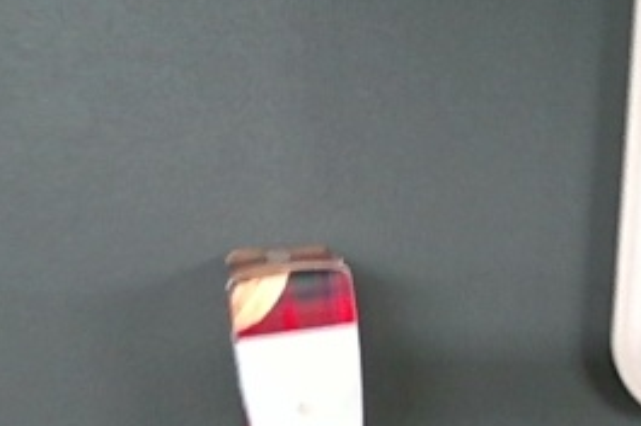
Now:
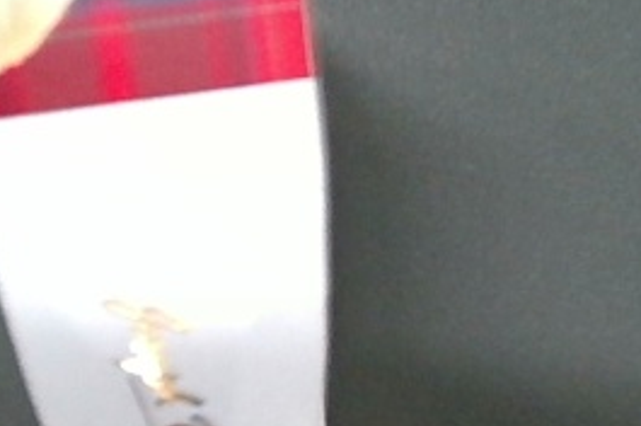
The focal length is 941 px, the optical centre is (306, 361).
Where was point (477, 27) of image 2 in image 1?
[379, 235]
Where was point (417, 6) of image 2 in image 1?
[348, 230]
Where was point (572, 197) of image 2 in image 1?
[437, 306]
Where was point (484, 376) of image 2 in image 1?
[410, 398]
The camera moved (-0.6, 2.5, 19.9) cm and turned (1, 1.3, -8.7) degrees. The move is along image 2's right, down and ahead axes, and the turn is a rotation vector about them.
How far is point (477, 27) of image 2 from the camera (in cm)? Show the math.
Match in image 1: (379, 235)
Lens distortion: small
Corrected for the turn = (379, 235) rotated by (-1, -1.3, 8.7) degrees = (374, 263)
Shift in y = 263 - 27 = 236 px
Pixels from centre = 263 - 361 = -98 px
Depth = (focal length × move down - pixels from centre × move ahead) / shift = (941 × 2.5 - (-98) × 19.9) / 236 = (2352.5 - (-1950.2)) / 236 = 4302.7 / 236 = 18.2 cm
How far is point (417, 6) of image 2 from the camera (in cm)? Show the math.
Match in image 1: (348, 230)
Lens distortion: small
Corrected for the turn = (348, 230) rotated by (-1, -1.3, 8.7) degrees = (345, 253)
Shift in y = 253 - 6 = 247 px
Pixels from centre = 253 - 361 = -108 px
Depth = (focal length × move down - pixels from centre × move ahead) / shift = (941 × 2.5 - (-108) × 19.9) / 247 = (2352.5 - (-2149.2)) / 247 = 4501.7 / 247 = 18.2 cm
